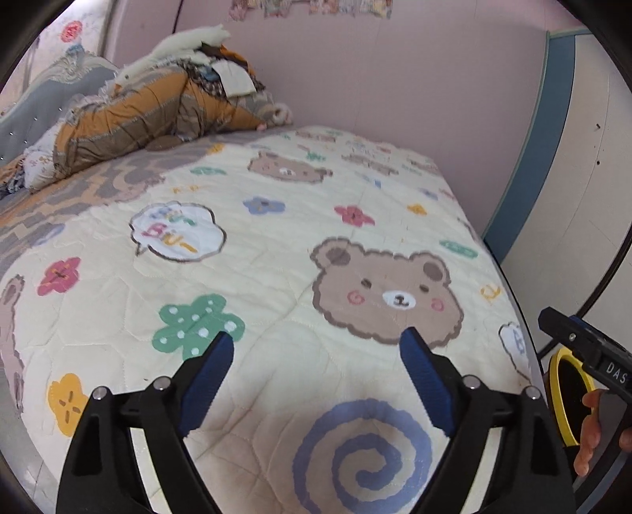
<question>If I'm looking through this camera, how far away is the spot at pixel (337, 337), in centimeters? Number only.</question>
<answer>24.1</answer>
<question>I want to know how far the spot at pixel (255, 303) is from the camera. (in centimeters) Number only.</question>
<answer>25.4</answer>
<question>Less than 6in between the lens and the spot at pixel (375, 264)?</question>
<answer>no</answer>
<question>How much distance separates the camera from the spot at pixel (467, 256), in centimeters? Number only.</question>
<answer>43.0</answer>
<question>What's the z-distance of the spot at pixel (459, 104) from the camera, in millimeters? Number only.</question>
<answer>1116</answer>
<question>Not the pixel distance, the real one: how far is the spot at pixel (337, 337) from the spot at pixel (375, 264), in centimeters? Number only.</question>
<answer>15.0</answer>
